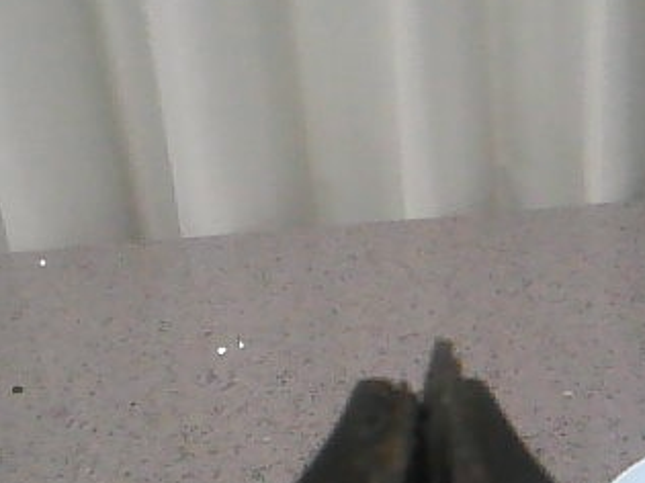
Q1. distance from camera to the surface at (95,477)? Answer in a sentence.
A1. The camera is separated from the surface at (95,477) by 50.2 centimeters.

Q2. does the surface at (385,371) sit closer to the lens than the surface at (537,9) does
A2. yes

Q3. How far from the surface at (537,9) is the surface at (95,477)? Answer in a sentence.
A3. As the crow flies, the surface at (95,477) to the surface at (537,9) is 43.5 centimeters.

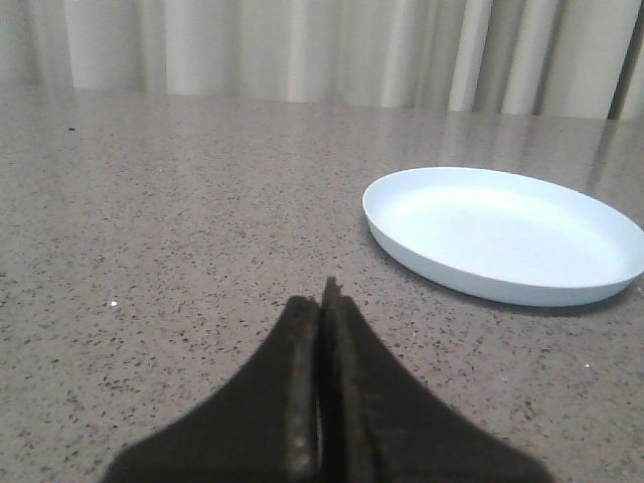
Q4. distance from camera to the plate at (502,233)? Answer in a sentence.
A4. The camera is separated from the plate at (502,233) by 35.8 centimeters.

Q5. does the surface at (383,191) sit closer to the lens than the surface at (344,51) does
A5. yes

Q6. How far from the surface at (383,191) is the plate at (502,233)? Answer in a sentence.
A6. As the crow flies, the plate at (502,233) to the surface at (383,191) is 9.1 centimeters.

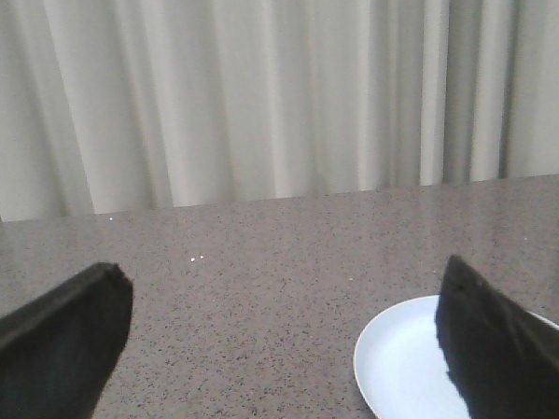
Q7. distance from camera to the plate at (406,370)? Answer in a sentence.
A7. The camera is separated from the plate at (406,370) by 38.6 centimeters.

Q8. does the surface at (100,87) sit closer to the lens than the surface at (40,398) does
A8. no

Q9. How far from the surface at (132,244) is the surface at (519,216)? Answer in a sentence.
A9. As the crow flies, the surface at (519,216) to the surface at (132,244) is 53.2 centimeters.

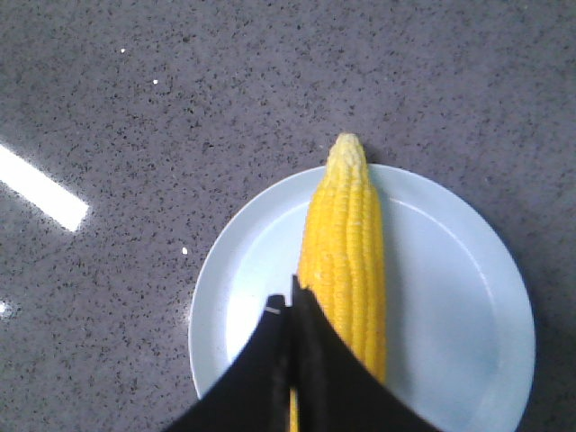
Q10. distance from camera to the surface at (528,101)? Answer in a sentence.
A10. The camera is separated from the surface at (528,101) by 26.7 centimeters.

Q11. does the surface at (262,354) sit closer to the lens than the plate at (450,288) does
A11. yes

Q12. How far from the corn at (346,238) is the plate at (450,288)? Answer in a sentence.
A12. As the crow flies, the plate at (450,288) to the corn at (346,238) is 7.0 centimeters.

